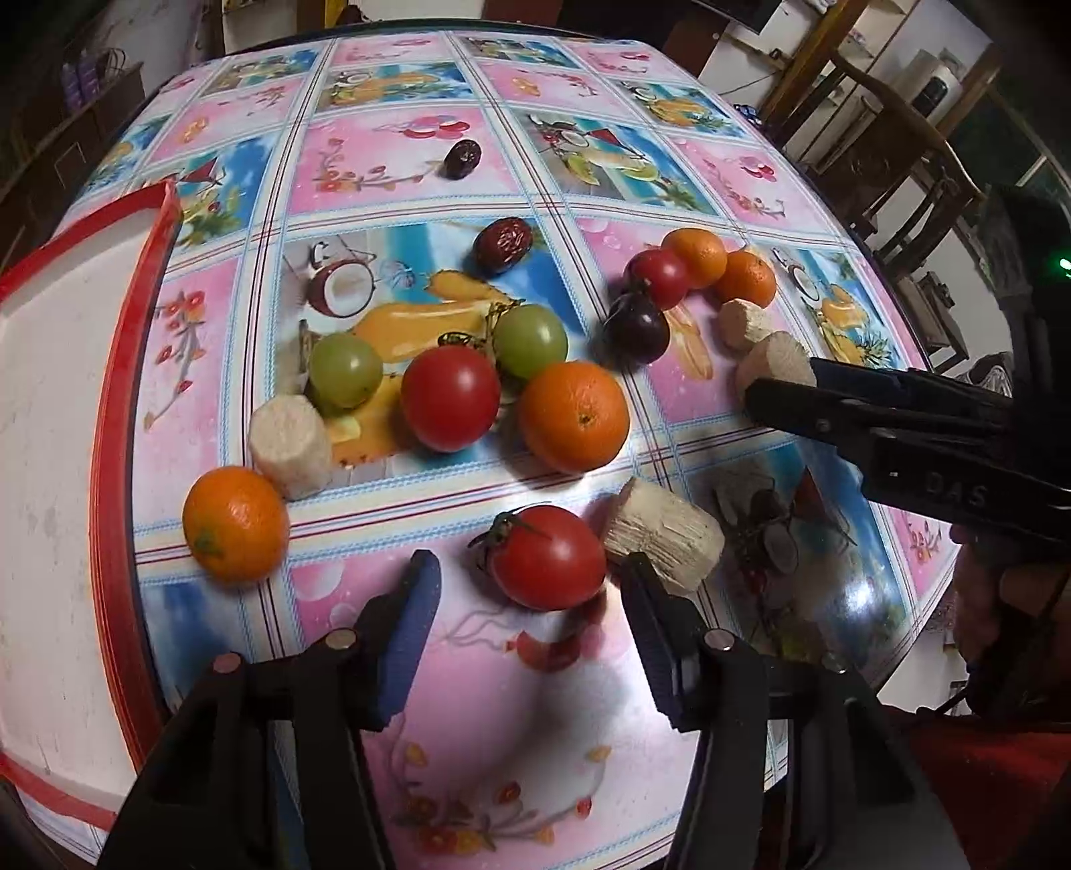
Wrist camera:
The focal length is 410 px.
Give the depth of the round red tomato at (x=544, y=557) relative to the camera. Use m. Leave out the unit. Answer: 0.103
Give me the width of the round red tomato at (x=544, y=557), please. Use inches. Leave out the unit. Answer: 1.3
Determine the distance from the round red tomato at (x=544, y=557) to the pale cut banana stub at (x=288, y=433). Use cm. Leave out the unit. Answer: 7.7
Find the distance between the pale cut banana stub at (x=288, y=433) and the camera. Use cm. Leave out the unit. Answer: 9.9
